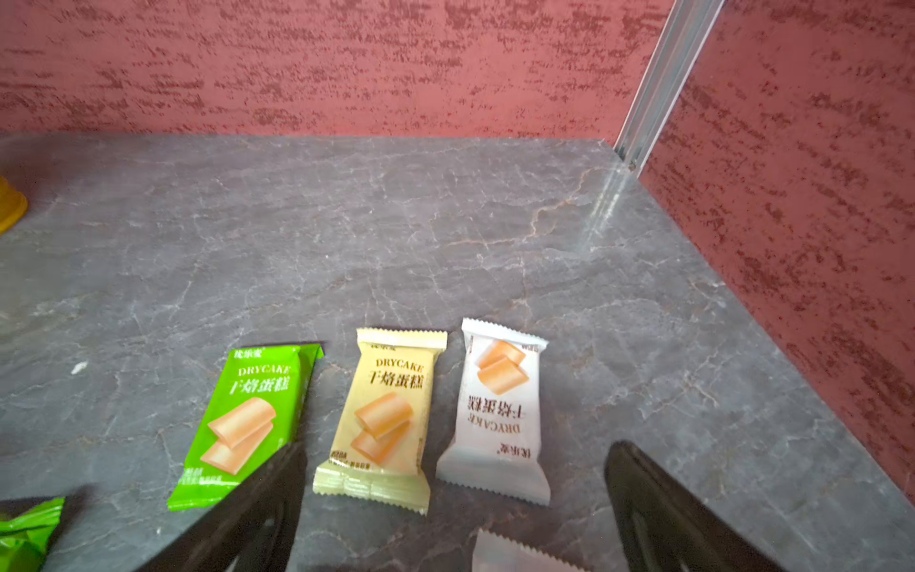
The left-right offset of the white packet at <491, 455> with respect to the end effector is 1.8 centimetres to the right.
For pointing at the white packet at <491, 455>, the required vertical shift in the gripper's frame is down.
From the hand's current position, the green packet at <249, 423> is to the left.
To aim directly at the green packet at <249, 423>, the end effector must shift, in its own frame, down.
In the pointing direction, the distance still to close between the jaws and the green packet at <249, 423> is 4.7 centimetres.
